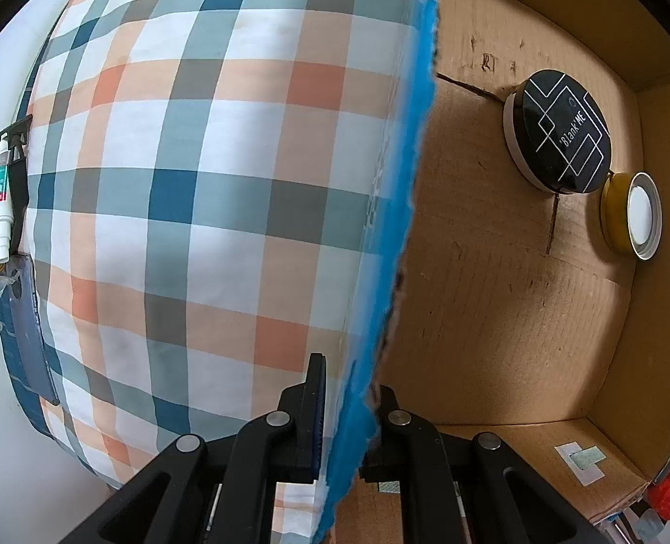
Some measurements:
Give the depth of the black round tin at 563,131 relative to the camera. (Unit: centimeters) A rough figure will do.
11 centimetres
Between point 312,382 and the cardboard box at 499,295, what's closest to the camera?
point 312,382
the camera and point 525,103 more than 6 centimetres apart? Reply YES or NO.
YES
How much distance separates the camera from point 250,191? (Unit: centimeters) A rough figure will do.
14 centimetres
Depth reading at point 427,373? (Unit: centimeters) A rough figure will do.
16 centimetres
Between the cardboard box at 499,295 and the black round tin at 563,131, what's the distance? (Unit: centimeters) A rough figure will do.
10 centimetres
